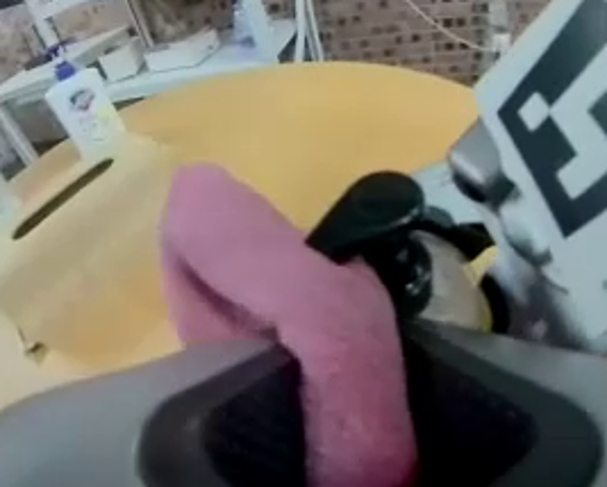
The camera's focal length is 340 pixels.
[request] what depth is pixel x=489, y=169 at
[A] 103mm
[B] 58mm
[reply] A
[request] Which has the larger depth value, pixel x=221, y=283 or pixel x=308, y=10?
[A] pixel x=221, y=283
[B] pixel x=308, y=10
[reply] B
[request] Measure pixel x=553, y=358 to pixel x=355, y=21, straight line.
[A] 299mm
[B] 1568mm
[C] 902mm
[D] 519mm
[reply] B
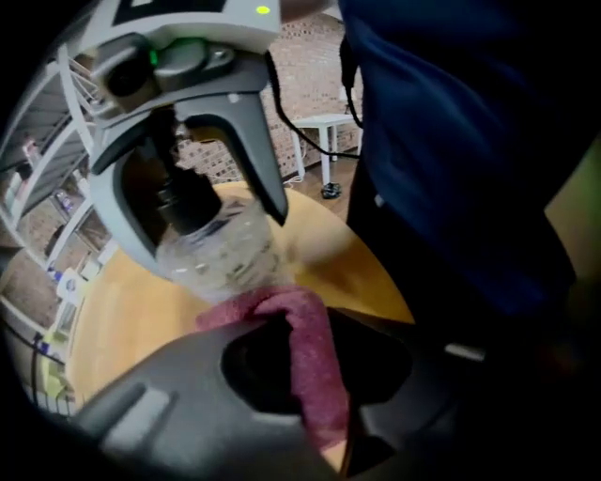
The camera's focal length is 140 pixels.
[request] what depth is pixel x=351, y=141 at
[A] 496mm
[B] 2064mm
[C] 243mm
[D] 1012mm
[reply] B
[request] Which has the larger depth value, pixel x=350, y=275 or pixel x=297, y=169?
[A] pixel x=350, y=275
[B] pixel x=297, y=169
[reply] B
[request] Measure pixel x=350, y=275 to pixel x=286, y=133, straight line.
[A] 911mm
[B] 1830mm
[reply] B
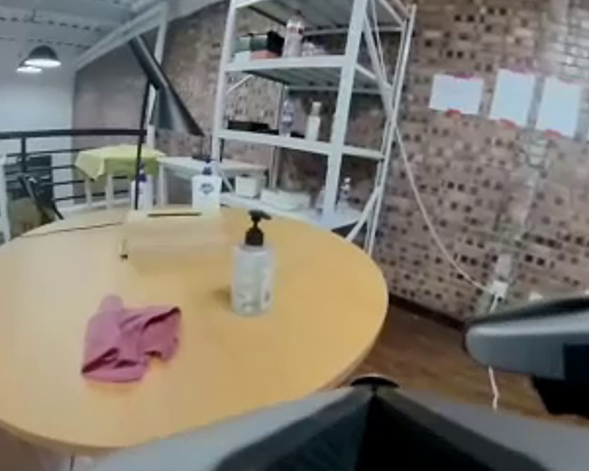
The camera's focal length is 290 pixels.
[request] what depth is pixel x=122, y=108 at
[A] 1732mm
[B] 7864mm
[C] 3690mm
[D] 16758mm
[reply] C
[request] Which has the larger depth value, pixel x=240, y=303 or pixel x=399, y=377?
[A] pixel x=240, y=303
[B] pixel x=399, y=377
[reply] B
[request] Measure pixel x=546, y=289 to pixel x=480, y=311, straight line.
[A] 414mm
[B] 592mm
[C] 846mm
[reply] A
